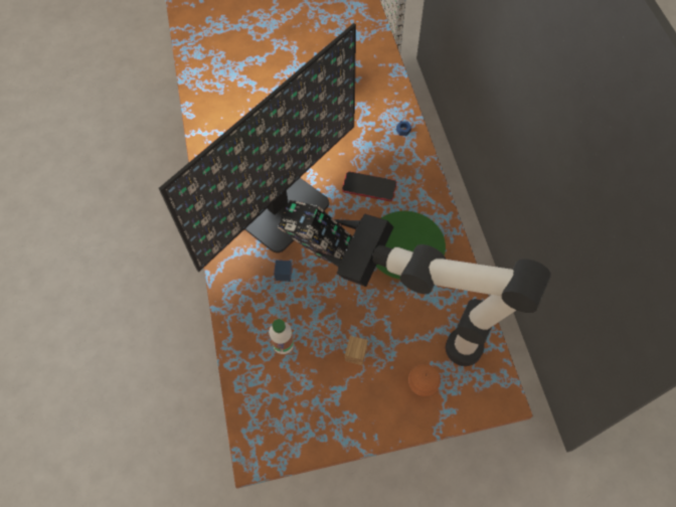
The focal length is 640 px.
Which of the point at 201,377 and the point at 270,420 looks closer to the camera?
the point at 270,420

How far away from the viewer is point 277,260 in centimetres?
164.3

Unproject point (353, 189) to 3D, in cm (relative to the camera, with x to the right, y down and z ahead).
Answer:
(4.3, -17.7, 177.8)

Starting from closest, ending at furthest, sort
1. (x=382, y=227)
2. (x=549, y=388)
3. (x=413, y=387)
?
(x=382, y=227)
(x=413, y=387)
(x=549, y=388)

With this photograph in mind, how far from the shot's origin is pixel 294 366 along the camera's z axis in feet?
5.094

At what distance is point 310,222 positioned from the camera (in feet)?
4.362

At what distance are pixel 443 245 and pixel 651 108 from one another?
580 mm

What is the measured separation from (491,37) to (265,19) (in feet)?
2.455

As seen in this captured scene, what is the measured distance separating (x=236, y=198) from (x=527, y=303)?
710 millimetres

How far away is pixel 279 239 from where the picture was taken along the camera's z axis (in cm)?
170.5

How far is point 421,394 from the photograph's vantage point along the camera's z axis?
1477mm

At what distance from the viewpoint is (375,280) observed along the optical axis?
1.658 metres

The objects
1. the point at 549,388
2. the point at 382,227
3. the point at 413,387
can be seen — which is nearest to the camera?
the point at 382,227

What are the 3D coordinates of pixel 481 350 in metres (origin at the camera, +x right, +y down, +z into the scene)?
(0.341, 0.231, 1.529)

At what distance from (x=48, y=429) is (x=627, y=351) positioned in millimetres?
1907

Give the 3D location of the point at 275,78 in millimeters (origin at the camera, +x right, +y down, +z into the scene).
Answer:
(-194, -538, 1981)

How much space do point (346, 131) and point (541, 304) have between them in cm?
92.8

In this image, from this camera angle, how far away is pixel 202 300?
249.3cm

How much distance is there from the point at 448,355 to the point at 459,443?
2.654 feet

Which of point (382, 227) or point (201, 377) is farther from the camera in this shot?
point (201, 377)

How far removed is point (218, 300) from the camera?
5.369ft

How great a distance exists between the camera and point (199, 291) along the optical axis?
2.511m
